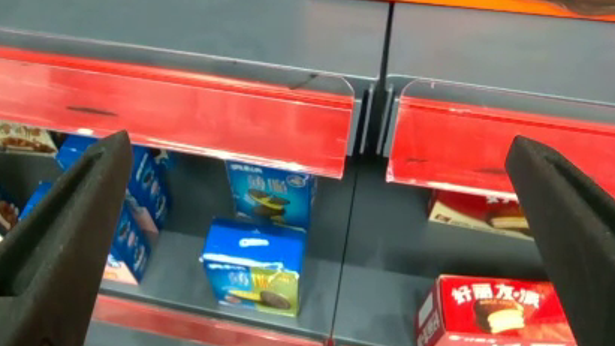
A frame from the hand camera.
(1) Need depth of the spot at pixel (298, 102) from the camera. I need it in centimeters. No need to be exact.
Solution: Its depth is about 22 centimeters.
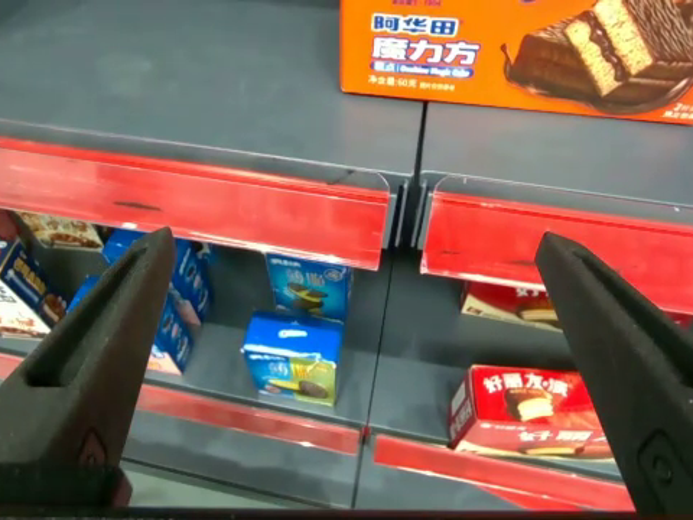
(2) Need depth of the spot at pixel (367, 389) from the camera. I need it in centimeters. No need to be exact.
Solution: Its depth is about 58 centimeters.
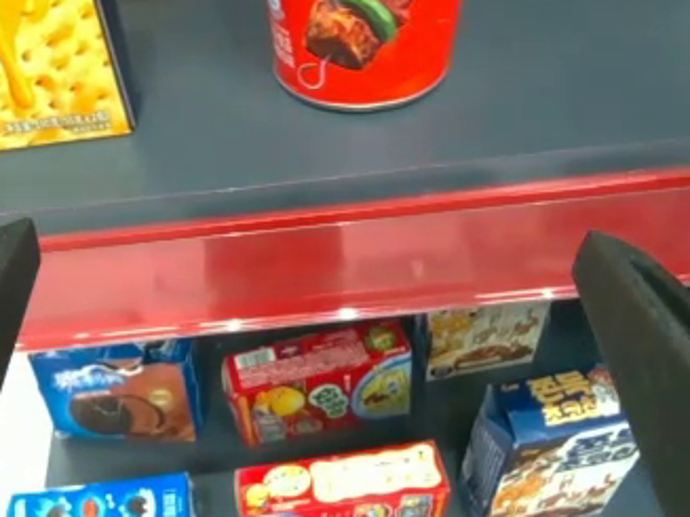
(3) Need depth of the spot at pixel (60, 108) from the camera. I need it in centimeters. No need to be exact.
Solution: Its depth is about 23 centimeters.
